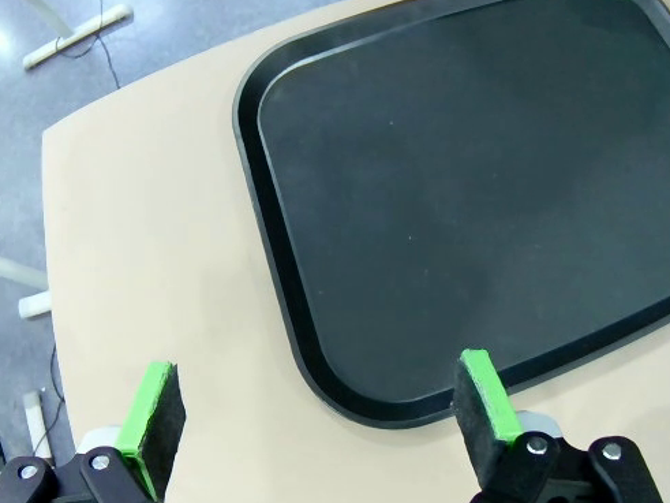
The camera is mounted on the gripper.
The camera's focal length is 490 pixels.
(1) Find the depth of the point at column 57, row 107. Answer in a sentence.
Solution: The camera is 59.5 inches from the point at column 57, row 107.
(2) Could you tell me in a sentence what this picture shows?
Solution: An empty black tray with rounded corners lies on a beige tabletop, with two green-edged gripper fingers reaching in from the bottom and a grey floor visible on the left.
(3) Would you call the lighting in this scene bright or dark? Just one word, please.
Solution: Bright
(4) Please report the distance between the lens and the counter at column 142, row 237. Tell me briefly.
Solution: Around 12.6 inches.
